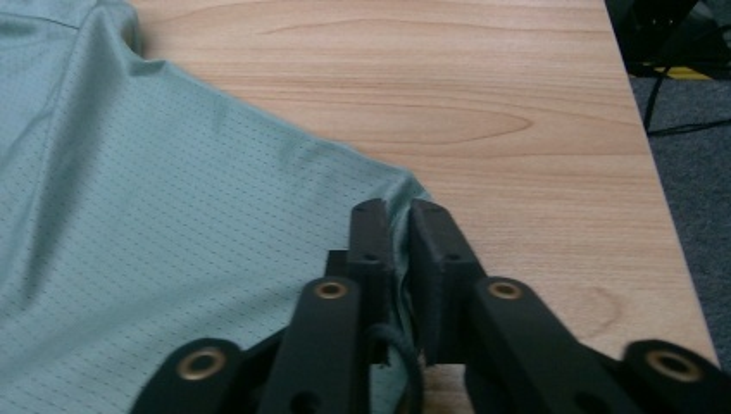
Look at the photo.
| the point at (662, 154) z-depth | 88.0 cm |
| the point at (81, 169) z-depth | 13.3 cm |
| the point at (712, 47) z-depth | 87.8 cm |
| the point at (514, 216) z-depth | 11.9 cm |
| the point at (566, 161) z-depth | 12.7 cm |
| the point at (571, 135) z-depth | 13.1 cm |
